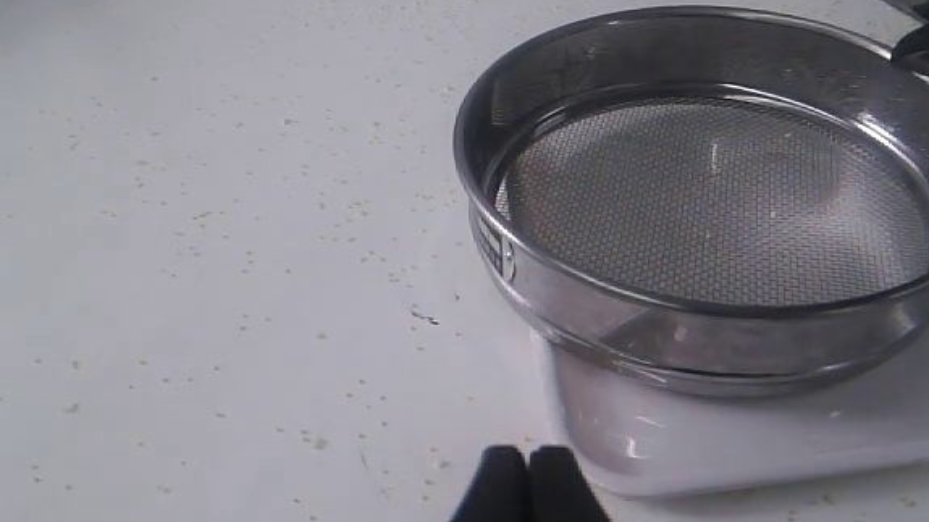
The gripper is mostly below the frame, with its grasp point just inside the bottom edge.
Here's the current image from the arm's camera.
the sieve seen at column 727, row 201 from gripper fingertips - 258 mm
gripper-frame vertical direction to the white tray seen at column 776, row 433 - Down
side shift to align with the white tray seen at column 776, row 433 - Right 89 mm
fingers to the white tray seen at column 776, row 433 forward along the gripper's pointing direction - 142 mm
